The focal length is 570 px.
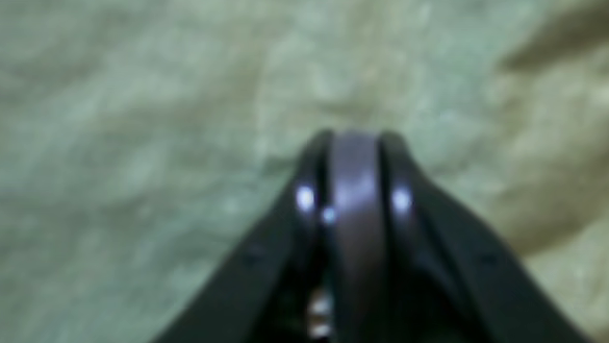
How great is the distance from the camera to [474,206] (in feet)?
0.38

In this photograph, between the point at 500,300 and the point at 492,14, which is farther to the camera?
the point at 492,14

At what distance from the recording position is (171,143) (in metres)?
0.12

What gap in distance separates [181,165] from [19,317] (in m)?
0.04

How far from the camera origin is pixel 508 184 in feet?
0.38

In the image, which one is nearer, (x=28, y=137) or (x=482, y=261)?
(x=482, y=261)

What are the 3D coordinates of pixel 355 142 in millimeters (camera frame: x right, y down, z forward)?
(9, -5, 97)

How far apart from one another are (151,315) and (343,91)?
0.06 metres

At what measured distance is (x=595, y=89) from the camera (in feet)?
0.39

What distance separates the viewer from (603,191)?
123 mm

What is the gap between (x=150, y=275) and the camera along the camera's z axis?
119 mm

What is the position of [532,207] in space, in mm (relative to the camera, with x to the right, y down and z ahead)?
(50, 8, 119)

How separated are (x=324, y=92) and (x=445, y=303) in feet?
0.18

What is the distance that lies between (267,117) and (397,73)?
0.094 feet

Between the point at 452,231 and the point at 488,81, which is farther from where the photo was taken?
the point at 488,81

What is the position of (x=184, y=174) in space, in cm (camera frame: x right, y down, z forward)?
(-2.3, 0.1, 11.8)

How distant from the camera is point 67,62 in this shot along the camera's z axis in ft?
0.38

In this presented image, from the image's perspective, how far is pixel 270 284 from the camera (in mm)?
78

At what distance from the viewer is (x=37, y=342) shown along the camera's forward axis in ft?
0.39

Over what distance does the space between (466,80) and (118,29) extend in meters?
0.07

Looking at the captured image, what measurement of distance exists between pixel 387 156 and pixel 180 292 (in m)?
0.05
